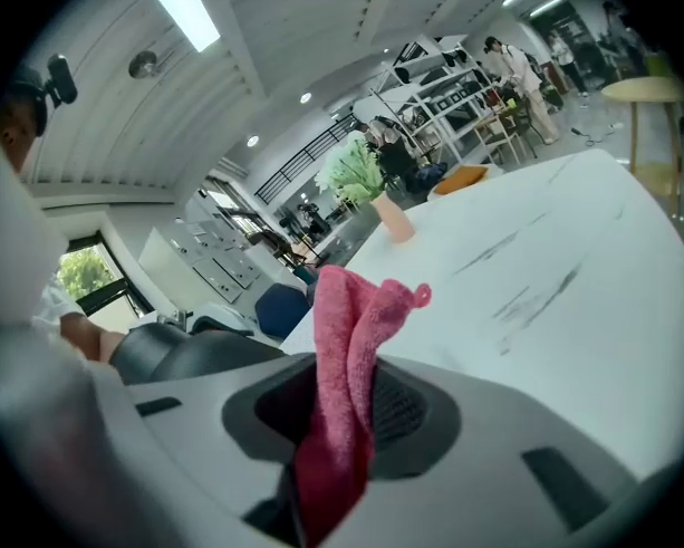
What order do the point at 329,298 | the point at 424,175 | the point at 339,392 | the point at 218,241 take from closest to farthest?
1. the point at 339,392
2. the point at 329,298
3. the point at 218,241
4. the point at 424,175

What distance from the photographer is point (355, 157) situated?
347 mm

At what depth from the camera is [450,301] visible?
0.201m

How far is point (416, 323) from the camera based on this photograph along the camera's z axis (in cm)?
22.1

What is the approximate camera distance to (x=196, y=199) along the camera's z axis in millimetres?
2423

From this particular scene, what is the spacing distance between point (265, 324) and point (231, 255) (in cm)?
91.2

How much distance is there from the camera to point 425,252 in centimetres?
31.8

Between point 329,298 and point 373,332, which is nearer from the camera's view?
point 373,332

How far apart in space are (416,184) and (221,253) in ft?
7.991

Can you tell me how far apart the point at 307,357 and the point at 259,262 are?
217.7cm

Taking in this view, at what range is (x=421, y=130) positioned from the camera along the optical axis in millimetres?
1843

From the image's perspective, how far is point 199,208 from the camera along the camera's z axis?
2339mm

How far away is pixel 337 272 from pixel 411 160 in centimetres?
285.6

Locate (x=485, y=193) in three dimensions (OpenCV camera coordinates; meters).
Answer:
(0.325, -0.179, 0.287)

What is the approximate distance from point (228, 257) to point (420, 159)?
2.864m

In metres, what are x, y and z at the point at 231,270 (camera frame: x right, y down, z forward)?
(-1.057, -0.026, 1.447)

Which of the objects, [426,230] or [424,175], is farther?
[424,175]

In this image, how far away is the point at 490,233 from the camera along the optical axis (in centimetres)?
21.6

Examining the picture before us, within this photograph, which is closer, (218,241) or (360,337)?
(360,337)

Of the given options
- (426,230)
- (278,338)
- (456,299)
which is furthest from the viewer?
(278,338)

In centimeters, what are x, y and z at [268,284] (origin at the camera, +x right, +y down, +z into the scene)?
(-84.6, 11.9, 184.7)

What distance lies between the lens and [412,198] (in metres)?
2.295

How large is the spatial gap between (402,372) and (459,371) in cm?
11.6
